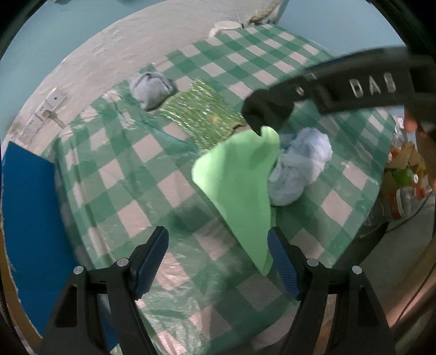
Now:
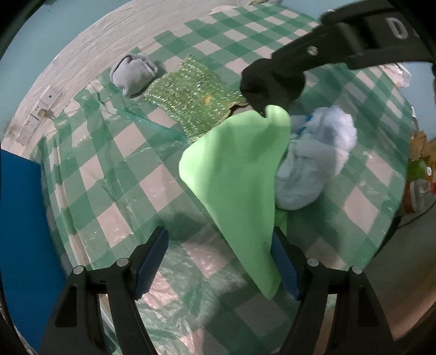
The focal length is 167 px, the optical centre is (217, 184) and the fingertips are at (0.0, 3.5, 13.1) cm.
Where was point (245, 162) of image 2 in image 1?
[245, 170]
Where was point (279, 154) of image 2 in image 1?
[270, 164]
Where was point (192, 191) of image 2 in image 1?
[203, 192]
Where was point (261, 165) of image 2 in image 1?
[258, 172]
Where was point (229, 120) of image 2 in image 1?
[232, 138]
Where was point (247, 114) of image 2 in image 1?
[246, 133]
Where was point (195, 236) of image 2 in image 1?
[204, 227]
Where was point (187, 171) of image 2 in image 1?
[198, 176]
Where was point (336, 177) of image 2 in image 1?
[314, 182]
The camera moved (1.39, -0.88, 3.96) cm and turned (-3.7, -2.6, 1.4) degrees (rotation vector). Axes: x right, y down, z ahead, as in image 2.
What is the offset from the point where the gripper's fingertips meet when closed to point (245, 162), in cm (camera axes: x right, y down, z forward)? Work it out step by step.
In image 1: (245, 170)
Lens distortion: small
Corrected for the turn = (245, 170) rotated by (3.7, 2.6, -1.4) degrees = (253, 158)
Disparity in x = 253 - 245 = 8 px, too small to triangulate
Estimated depth: about 12.0 cm
Right of the camera = (x - centre x) * depth / focal length = (245 - 217) * 12.0 / 167 = 2.0 cm
Down from the camera = (y - centre y) * depth / focal length = (162 - 184) * 12.0 / 167 = -1.6 cm
From the fingertips = (right, down, depth) - fingertips = (2.0, -1.6, 12.0) - (0.0, 3.5, 13.1) = (2.0, -5.1, -1.1) cm
Would closing now pinch that exact spot? no
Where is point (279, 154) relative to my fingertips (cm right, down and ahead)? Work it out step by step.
In image 1: (270, 164)
Lens distortion: small
Corrected for the turn = (270, 164) rotated by (3.7, 2.6, -1.4) degrees = (278, 151)
Disparity in y = 151 - 154 = -3 px, too small to triangulate
Estimated depth: about 11.4 cm
Right of the camera: about 4.5 cm
Down from the camera: about -2.2 cm
From the fingertips = (right, down, depth) - fingertips = (4.5, -2.2, 11.4) - (0.0, 3.5, 13.1) = (4.5, -5.7, -1.7) cm
Would closing now pinch that exact spot? no
